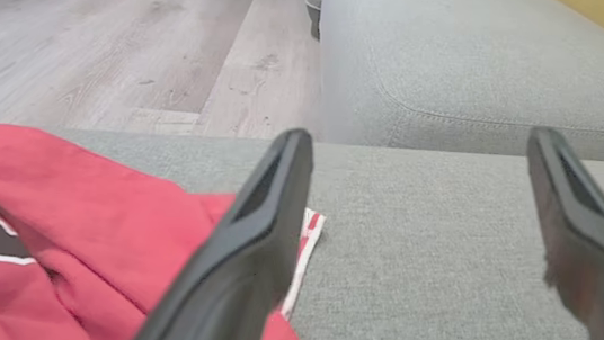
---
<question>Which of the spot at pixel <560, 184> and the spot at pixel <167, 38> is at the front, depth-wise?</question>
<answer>spot at pixel <560, 184></answer>
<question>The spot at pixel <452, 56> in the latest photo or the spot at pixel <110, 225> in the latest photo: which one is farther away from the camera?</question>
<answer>spot at pixel <452, 56> in the latest photo</answer>
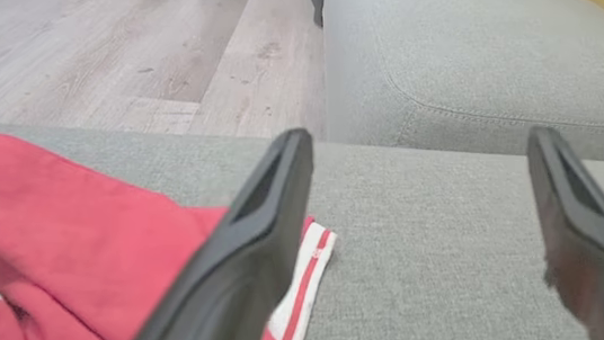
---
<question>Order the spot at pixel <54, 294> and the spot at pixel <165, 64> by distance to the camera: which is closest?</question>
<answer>spot at pixel <54, 294></answer>
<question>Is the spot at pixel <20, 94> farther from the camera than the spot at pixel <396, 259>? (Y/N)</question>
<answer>Y.</answer>
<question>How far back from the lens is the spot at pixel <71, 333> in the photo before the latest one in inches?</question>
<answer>8.5</answer>
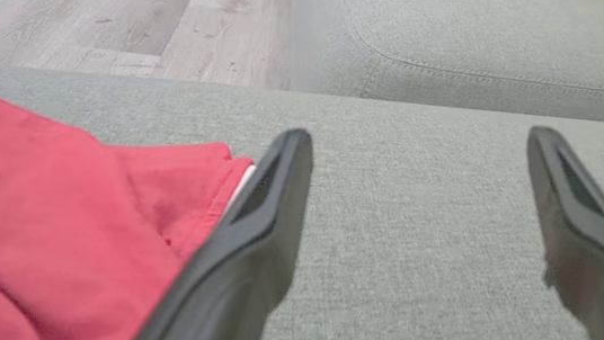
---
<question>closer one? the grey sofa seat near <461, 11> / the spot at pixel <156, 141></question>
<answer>spot at pixel <156, 141></answer>
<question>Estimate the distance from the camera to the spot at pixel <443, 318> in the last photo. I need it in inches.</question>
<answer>8.1</answer>
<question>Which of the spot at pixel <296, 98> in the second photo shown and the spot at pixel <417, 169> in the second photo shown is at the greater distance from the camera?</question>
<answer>spot at pixel <296, 98> in the second photo shown</answer>
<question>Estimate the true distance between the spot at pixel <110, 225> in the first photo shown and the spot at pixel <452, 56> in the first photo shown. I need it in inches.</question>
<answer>20.7</answer>
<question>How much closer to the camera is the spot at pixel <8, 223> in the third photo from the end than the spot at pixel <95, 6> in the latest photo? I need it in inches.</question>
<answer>43.0</answer>
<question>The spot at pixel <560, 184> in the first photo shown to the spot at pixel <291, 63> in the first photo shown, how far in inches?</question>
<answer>60.9</answer>
